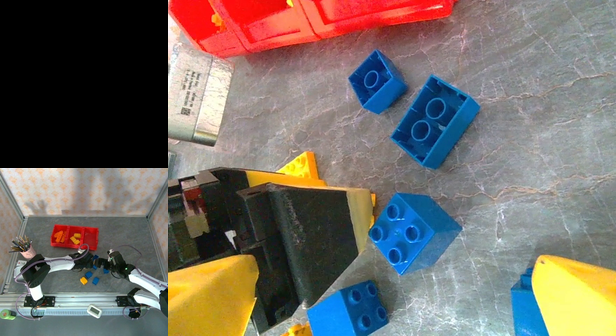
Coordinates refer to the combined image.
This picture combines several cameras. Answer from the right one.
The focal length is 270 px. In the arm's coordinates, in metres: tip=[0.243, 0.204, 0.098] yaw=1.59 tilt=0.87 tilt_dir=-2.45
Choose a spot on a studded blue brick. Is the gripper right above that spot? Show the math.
Studded blue brick: pixel (413, 233)
Where the gripper would land: (480, 248)
Gap right in the image ≈ -0.021 m
Gap up in the image ≈ 0.009 m
Image right, in the arm's axes = (cos(yaw), sin(yaw)) = (cos(1.59), sin(1.59)) = (-0.019, 1.000)
Image up, in the arm's axes = (-sin(yaw), cos(yaw)) = (-1.000, -0.019)
Move = gap right × image right + gap up × image up = -0.021 × (-0.019, 1.000) + 0.009 × (-1.000, -0.019) = (-0.009, -0.021) m
Target = tip + move = (0.243, 0.204) + (-0.009, -0.021) = (0.234, 0.183) m
Distance to move = √((-0.009)² + (-0.021)²) = 0.023 m
Lined up (within 0.02 m)? 0.023 ≥ 0.02, so no
